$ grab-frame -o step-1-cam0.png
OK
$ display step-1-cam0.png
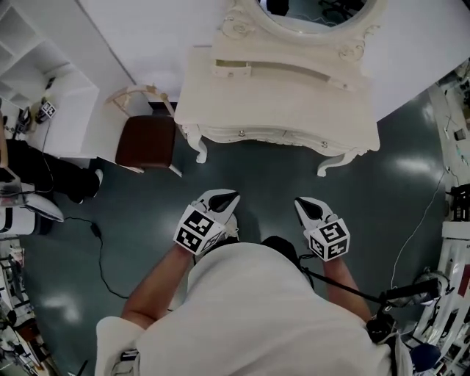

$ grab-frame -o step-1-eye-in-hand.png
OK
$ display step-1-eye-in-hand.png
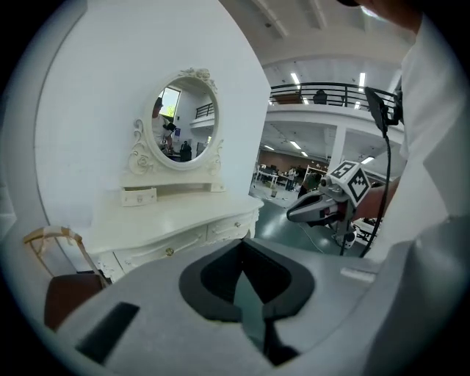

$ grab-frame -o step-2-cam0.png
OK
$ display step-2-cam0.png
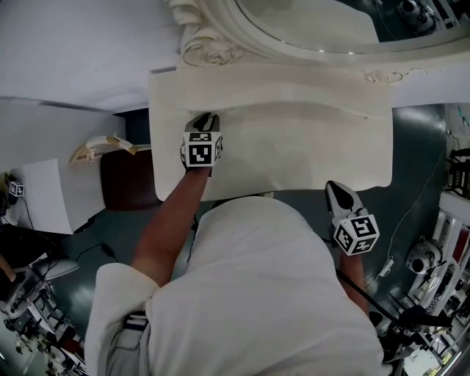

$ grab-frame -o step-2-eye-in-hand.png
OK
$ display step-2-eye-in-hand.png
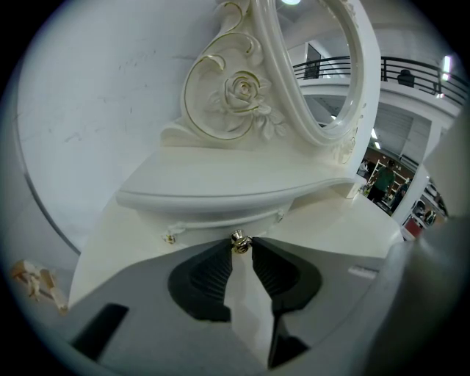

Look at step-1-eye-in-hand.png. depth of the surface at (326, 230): 2.13 m
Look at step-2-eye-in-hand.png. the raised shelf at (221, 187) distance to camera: 0.08 m
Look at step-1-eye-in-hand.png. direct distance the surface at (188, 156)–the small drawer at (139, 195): 0.45 m
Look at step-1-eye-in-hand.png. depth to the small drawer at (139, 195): 0.43 m
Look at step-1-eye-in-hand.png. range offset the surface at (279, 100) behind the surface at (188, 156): 2.24 m
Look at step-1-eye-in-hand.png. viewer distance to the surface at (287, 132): 3.95 m
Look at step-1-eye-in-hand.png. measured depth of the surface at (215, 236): 0.59 m
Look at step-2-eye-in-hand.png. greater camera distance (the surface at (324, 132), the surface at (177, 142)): the surface at (324, 132)
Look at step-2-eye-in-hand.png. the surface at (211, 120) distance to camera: 0.15 m
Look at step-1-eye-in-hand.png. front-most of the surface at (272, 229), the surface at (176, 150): the surface at (176, 150)
